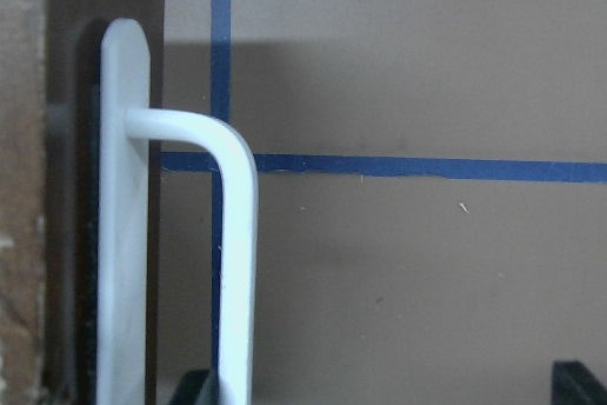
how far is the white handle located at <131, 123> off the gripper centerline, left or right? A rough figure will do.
6 cm left
